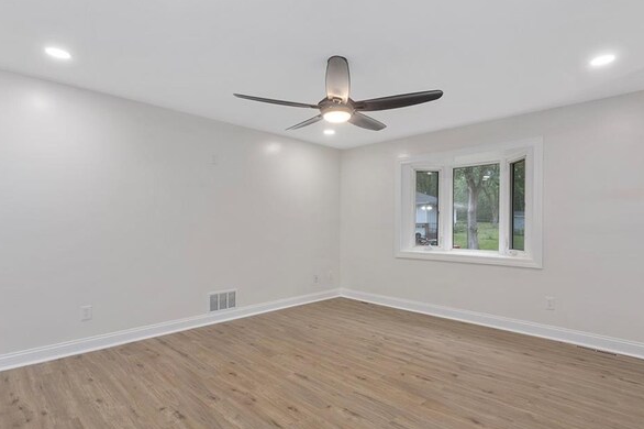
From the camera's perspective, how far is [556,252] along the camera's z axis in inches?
147

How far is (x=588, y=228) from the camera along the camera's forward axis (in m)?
3.55

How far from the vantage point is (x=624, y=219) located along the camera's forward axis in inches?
132

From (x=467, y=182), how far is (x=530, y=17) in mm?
3014

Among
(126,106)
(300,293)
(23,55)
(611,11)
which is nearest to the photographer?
(611,11)

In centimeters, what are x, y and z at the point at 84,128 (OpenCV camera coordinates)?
(-230, -83, 334)

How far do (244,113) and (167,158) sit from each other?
3.31 ft

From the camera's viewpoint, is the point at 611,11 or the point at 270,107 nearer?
the point at 611,11

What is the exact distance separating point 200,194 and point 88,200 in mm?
1146

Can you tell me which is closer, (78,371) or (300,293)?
(78,371)

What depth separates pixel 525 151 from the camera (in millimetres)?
4116

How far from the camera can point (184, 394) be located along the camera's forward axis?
2.48 metres

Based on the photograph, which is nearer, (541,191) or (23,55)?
(23,55)

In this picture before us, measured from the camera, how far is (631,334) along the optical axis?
3.28m

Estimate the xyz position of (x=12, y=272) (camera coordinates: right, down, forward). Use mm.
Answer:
(-2656, 496, 2952)

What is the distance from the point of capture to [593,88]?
3.26 meters

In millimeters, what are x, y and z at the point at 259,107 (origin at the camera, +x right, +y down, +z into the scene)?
(-676, -1163, 3769)

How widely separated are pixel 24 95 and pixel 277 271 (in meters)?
3.32

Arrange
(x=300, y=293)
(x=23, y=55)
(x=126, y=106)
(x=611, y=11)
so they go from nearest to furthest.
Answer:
(x=611, y=11), (x=23, y=55), (x=126, y=106), (x=300, y=293)

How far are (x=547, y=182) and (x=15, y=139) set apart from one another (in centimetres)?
520

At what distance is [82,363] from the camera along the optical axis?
9.84ft

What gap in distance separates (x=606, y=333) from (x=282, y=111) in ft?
13.2

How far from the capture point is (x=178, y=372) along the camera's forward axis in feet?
9.33
